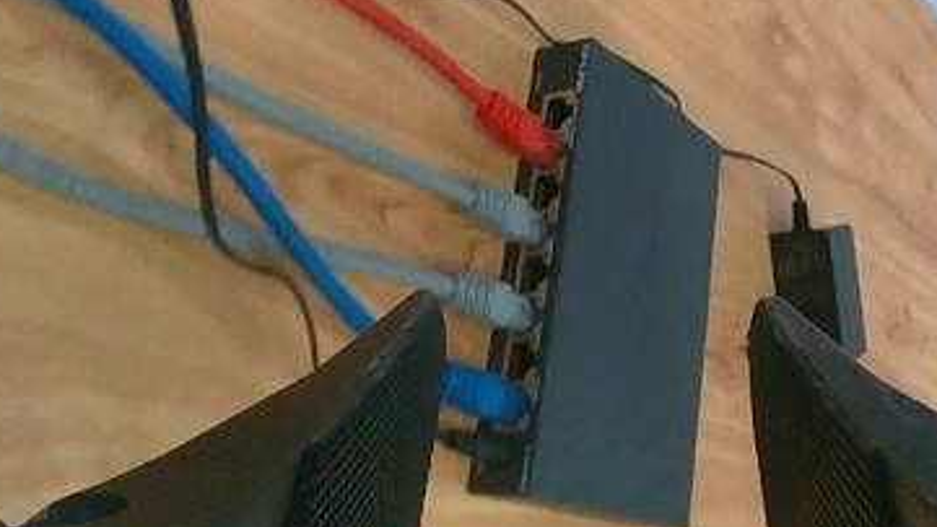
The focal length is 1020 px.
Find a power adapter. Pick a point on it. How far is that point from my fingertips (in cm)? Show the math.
Where the fingertips would meet: pixel (593, 336), depth ≈ 14.9 cm
Power adapter: pixel (818, 279), depth ≈ 50.9 cm
Forward = object depth - fingertip depth = 50.9 - 14.9 = 36.0 cm
Right of the fingertips ≈ 11.0 cm
Down from the fingertips ≈ 2.1 cm
Distance = √(forward² + right² + down²) = √(36.0² + 11.0² + 2.1²) = 37.7 cm
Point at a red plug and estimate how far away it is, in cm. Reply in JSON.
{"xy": [517, 125], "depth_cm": 32.9}
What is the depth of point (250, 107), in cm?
26.0
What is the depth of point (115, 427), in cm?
22.5
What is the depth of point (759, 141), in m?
0.525
